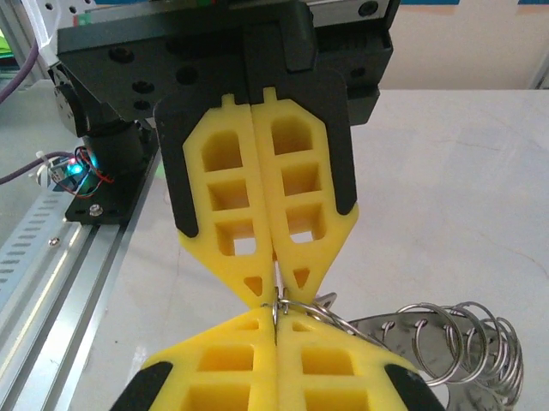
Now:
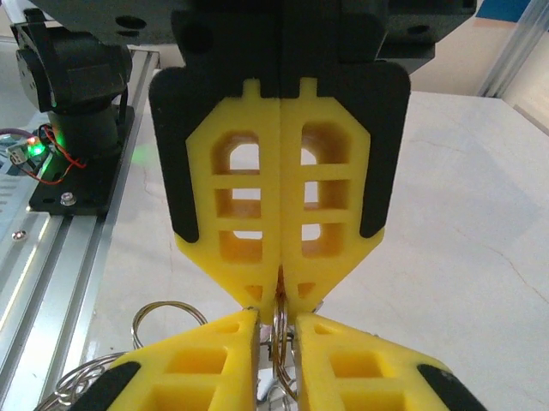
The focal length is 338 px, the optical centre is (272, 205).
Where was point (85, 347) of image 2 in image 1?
[94, 340]
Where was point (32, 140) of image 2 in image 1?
[72, 161]
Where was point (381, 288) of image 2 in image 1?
[385, 293]
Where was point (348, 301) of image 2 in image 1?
[348, 305]
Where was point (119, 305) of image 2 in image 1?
[128, 303]
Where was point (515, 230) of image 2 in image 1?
out of view
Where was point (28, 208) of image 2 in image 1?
[64, 219]
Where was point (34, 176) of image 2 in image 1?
[71, 192]
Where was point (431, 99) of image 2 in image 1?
[469, 96]
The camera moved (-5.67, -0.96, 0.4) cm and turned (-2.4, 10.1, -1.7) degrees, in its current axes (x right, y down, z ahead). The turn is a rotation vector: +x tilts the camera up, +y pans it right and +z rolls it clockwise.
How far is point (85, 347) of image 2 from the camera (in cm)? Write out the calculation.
Same point in image 1: (94, 340)
Lens distortion: small
Without the rotation = (94, 340) rotated by (2.4, -10.1, 1.7) degrees = (9, 332)
Parallax in x = 9 - 85 = -76 px
Pixels from centre = 9 - 272 = -263 px
Depth = (focal length * move right - pixels from centre * move ahead) / parallax = (338 * (-5.67) - (-263) * 0.4) / (-76) = (-1916.46 - (-105.2)) / (-76) = -1811.26 / (-76) = 23.8 cm
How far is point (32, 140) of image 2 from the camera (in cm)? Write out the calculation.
Same point in image 1: (72, 161)
Lens distortion: small
Without the rotation = (72, 161) rotated by (2.4, -10.1, 1.7) degrees = (-19, 132)
Parallax in x = -19 - 32 = -51 px
Pixels from centre = -19 - 272 = -291 px
Depth = (focal length * move right - pixels from centre * move ahead) / parallax = (338 * (-5.67) - (-291) * 0.4) / (-51) = (-1916.46 - (-116.4)) / (-51) = -1800.06 / (-51) = 35.3 cm
